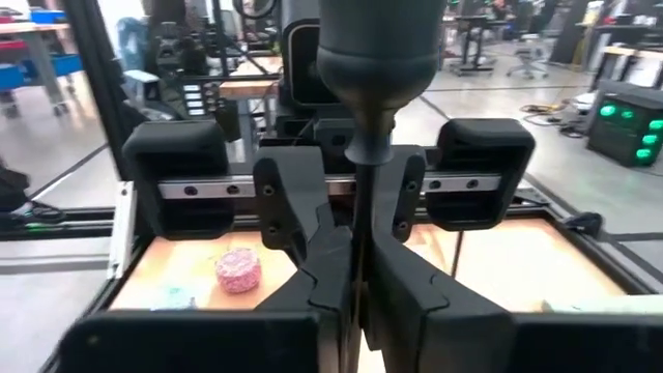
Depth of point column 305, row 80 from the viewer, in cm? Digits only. 19.1
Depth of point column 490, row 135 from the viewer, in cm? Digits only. 15.5
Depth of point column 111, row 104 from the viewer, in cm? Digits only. 49.1
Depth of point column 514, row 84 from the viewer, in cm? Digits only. 490.9
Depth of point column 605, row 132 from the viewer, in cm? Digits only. 287.3
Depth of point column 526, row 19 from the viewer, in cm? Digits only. 508.6
